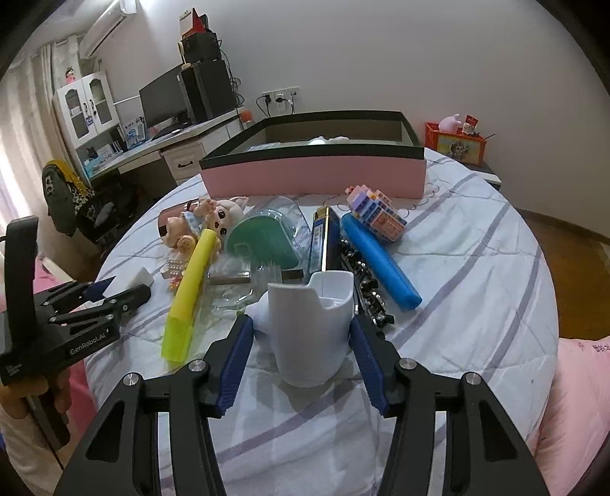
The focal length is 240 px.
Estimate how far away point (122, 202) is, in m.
1.419
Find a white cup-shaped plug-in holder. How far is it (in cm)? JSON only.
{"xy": [305, 321], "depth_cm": 9.3}
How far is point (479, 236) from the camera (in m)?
0.168
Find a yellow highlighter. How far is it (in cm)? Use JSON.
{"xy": [178, 326], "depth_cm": 13.5}
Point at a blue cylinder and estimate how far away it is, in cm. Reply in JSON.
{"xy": [382, 264], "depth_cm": 14.6}
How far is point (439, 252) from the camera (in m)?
0.165
